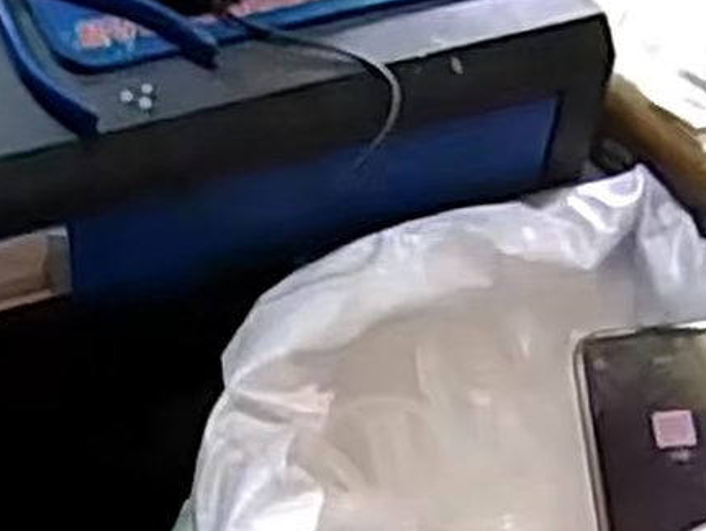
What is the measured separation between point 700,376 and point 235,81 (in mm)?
253

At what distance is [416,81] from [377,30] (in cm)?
3.0

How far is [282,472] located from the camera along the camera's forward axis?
509 mm

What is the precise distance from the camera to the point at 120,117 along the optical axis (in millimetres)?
545

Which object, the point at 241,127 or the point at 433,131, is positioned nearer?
the point at 241,127

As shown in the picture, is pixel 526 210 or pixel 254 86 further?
pixel 526 210

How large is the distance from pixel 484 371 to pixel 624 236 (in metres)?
0.101

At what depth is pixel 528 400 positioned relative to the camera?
0.643 metres

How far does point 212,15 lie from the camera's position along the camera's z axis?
59.4 cm

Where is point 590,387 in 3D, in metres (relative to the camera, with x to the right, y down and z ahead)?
(0.112, 0.058, 0.637)

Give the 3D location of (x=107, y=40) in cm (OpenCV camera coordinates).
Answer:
(-11.1, -10.2, 58.0)

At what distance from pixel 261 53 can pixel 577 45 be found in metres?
0.155

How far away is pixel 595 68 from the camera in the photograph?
645 mm

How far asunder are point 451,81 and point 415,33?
0.028 meters

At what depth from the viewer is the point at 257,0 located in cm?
60.5

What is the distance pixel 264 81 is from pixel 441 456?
186mm

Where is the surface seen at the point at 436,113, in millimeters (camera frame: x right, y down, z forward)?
(39, -72, 621)

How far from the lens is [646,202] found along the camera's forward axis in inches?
26.73

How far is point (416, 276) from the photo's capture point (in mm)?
607

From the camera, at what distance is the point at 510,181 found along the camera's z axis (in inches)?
26.26
